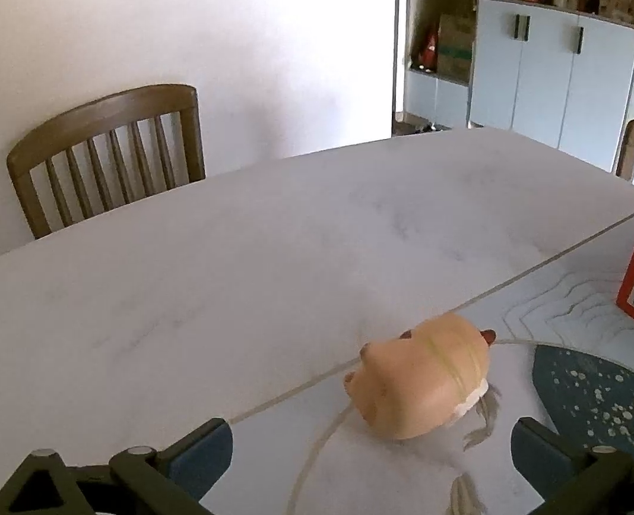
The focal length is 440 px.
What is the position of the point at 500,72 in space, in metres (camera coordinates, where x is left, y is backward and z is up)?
(-0.989, -2.199, 1.074)

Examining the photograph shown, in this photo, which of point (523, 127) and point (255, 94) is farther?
point (523, 127)

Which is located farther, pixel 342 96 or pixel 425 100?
pixel 425 100

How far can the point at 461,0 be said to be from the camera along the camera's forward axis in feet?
7.738

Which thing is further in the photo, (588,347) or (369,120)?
(369,120)

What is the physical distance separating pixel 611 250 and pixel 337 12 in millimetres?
1012

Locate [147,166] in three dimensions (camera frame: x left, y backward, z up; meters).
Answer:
(0.403, -0.988, 0.223)

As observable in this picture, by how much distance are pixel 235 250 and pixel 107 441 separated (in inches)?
7.08

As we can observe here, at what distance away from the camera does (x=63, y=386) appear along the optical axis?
9.32 inches

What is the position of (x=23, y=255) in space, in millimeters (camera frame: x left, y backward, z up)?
(293, -373, 12)

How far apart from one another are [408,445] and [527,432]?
96 millimetres

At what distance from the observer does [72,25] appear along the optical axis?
77.1 centimetres

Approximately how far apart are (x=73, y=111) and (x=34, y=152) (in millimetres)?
118

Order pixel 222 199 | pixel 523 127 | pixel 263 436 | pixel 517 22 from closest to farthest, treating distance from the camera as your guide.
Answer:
pixel 263 436 → pixel 222 199 → pixel 517 22 → pixel 523 127

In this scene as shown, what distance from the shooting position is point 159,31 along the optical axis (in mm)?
887

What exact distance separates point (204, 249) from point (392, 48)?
3.585 ft

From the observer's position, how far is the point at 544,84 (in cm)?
196.6

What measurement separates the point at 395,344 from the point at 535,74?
2337 mm

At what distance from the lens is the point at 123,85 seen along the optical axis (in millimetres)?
907

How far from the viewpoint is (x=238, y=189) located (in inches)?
17.23

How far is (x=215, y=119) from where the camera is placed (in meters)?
1.066

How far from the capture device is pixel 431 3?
257.8 centimetres

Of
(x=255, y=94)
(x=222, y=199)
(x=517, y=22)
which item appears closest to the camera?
(x=222, y=199)
